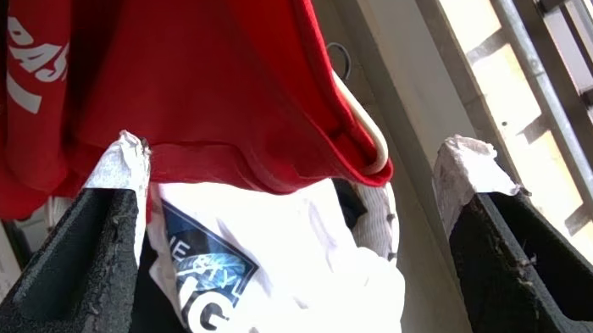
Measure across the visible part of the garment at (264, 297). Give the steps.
Real size ≈ 23.5 cm
Opposite edges: (169, 300), (403, 295)
Apparent size = √((403 − 169)² + (300 − 295)²) = 234 px
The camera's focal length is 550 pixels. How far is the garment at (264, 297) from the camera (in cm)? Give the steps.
Depth = focal length × real size ÷ apparent size = 550 × 23.5 ÷ 234 = 55.2 cm
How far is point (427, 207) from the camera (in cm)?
95.8
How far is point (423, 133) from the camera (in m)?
0.899
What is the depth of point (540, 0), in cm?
69.1
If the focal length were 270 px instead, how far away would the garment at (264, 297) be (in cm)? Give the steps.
Depth = focal length × real size ÷ apparent size = 270 × 23.5 ÷ 234 = 27.1 cm
